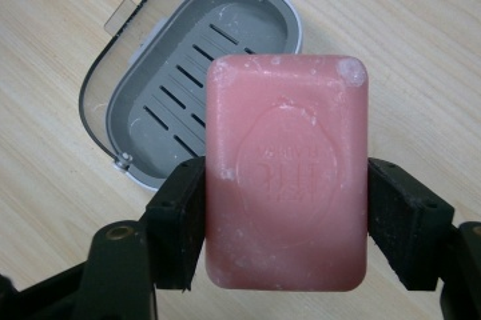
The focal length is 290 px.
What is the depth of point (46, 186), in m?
0.217
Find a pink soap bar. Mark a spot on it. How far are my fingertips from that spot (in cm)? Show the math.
Where the fingertips would meet: at (283, 176), depth: about 11.2 cm
Pink soap bar: at (286, 122), depth: about 8.6 cm
Ahead = object depth - fingertip depth = 8.6 - 11.2 = -2.6 cm
Right of the fingertips: about -0.1 cm
Down from the fingertips: about -1.8 cm
Total distance = sqrt(ahead^2 + right^2 + down^2) = sqrt((-2.6)^2 + (-0.1)^2 + (-1.8)^2) = 3.2 cm
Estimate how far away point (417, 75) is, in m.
0.195
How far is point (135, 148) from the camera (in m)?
0.175
